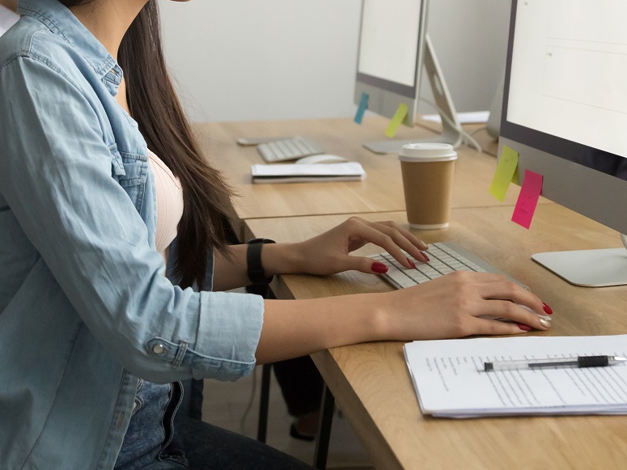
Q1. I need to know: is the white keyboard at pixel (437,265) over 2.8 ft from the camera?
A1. yes

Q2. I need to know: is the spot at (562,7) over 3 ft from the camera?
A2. yes

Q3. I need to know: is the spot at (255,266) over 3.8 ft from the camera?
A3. yes

